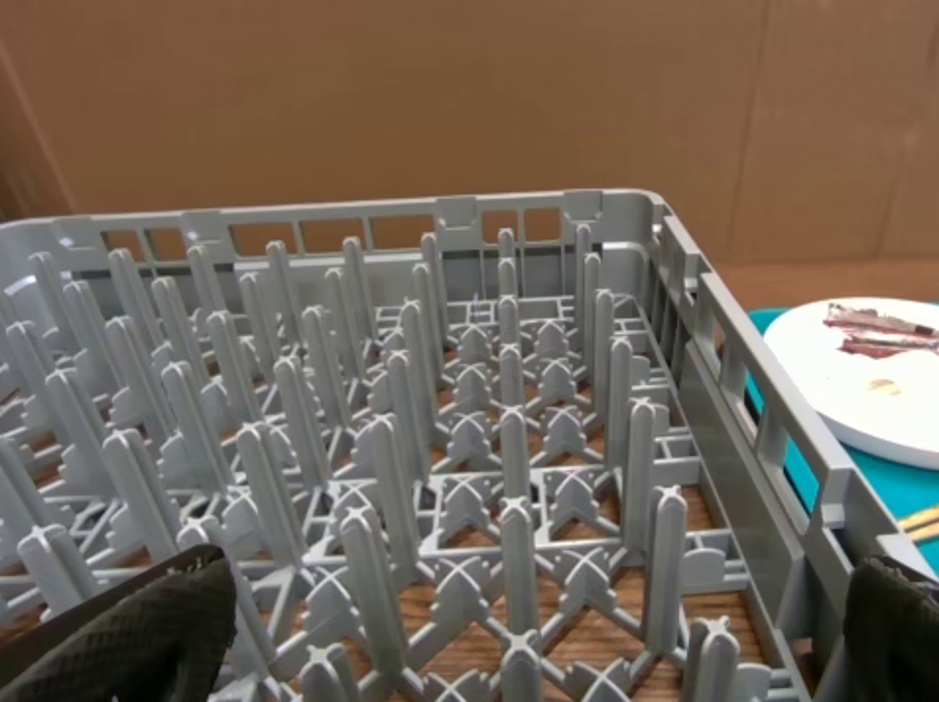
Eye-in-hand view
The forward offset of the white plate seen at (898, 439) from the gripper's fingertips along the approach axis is 8.6 inches.
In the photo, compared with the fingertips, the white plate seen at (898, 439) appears higher.
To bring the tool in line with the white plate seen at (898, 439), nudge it right.
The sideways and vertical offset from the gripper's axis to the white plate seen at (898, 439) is 7.5 inches to the right and 4.7 inches down.
